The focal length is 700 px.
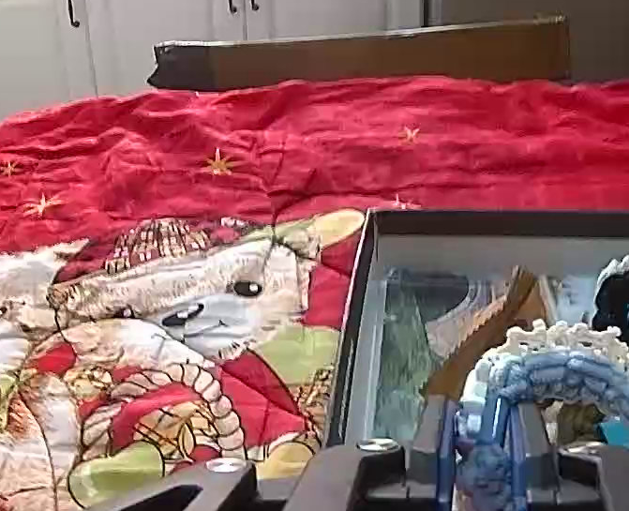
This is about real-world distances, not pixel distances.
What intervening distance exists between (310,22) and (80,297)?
1.473 m

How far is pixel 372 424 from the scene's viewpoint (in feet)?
0.840

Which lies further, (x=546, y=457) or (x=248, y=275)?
(x=248, y=275)

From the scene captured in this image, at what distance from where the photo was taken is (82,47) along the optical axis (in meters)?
1.784

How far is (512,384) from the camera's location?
0.502 ft

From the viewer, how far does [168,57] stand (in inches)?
28.55

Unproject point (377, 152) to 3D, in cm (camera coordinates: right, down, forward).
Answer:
(4.1, -6.8, 46.0)

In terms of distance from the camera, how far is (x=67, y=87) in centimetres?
184.9

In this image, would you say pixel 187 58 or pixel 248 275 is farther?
pixel 187 58

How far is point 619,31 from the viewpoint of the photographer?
1.280 m

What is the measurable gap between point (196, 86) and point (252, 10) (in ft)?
3.461

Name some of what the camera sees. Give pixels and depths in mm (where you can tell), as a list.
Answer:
- red cloth (489,139): 467 mm
- shallow dark tray (363,308)

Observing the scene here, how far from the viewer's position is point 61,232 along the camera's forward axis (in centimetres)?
41.2

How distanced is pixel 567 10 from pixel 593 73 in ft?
0.488

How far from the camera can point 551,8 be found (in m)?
1.280

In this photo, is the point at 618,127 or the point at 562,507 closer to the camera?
the point at 562,507

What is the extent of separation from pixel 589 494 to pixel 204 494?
0.176 ft

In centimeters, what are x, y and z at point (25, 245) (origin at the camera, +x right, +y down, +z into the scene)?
(-18.0, -0.6, 40.5)
